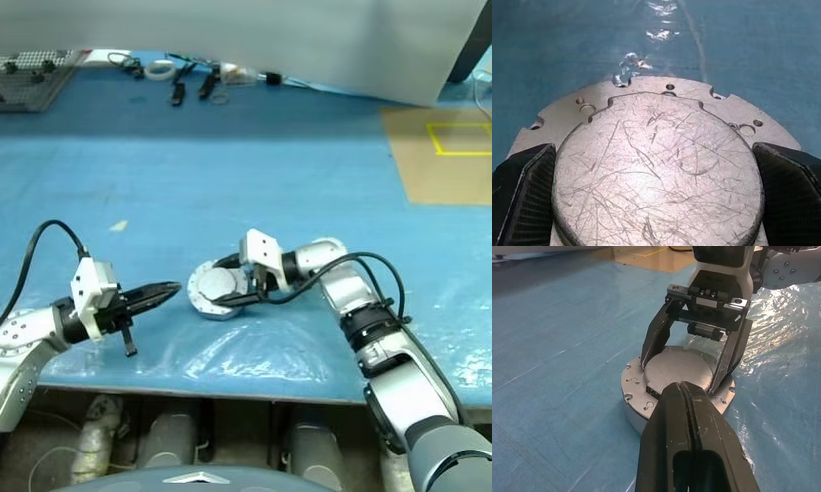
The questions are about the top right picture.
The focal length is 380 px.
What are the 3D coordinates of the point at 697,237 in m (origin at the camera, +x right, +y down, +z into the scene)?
(0.008, 0.024, 0.079)

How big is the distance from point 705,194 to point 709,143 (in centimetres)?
1.6

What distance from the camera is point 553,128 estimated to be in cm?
10.6

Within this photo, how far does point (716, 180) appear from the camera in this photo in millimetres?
90

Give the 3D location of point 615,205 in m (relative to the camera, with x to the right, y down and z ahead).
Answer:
(-0.009, 0.018, 0.083)

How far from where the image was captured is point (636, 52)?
0.679 ft

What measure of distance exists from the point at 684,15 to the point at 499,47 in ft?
0.37

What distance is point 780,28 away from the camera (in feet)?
0.76

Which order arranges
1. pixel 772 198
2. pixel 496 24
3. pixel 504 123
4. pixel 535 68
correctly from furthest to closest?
pixel 496 24
pixel 535 68
pixel 504 123
pixel 772 198

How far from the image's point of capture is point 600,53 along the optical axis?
0.20m

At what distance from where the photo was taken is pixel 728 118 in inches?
4.59

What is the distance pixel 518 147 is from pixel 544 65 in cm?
10.3

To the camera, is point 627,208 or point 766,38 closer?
point 627,208

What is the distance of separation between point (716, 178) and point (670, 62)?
0.400 feet

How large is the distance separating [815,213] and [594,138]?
0.174 ft

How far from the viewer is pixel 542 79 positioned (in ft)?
0.61

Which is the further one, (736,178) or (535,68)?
(535,68)

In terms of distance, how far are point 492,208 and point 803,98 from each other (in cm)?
16.2

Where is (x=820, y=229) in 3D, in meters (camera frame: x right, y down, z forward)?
(0.030, 0.020, 0.073)

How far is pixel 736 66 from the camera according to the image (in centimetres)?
20.5

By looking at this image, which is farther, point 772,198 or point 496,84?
point 496,84

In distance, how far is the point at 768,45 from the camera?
0.22 metres

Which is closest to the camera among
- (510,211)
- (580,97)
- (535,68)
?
(510,211)
